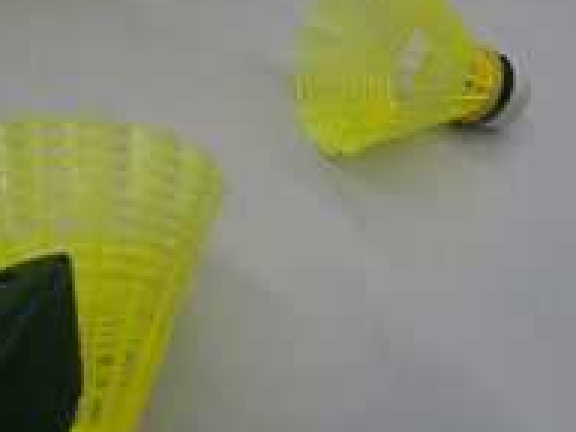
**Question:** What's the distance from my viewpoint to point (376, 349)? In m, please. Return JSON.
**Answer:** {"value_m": 0.175}

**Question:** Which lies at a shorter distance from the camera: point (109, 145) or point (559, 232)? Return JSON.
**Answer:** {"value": "point (109, 145)"}

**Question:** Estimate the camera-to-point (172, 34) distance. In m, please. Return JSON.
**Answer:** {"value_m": 0.240}

